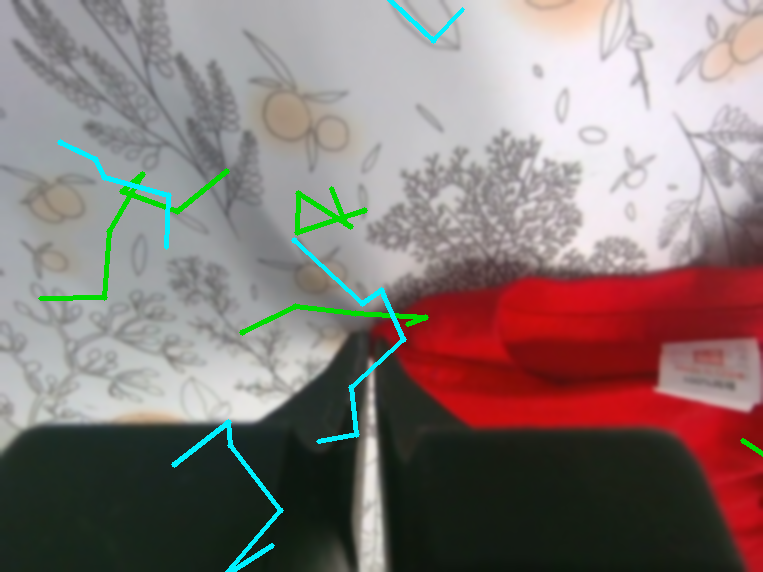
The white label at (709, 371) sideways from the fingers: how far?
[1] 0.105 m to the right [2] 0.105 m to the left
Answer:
[1] 0.105 m to the right
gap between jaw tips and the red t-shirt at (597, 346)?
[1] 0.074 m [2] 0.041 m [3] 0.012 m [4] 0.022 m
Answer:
[1] 0.074 m
